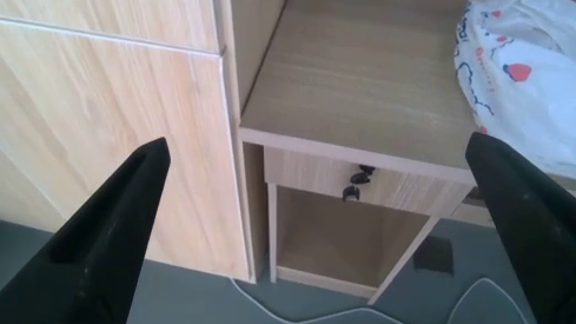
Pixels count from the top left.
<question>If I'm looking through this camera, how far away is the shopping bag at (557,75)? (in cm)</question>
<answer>approx. 42.7 cm</answer>
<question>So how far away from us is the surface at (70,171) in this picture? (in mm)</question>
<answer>approx. 713 mm</answer>
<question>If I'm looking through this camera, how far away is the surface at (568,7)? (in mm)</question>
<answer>approx. 568 mm</answer>
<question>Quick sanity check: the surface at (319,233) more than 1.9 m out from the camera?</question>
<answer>no</answer>
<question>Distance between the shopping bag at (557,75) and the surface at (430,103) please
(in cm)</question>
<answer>approx. 15.1 cm</answer>
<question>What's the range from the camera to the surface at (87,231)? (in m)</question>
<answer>approx. 0.090 m</answer>
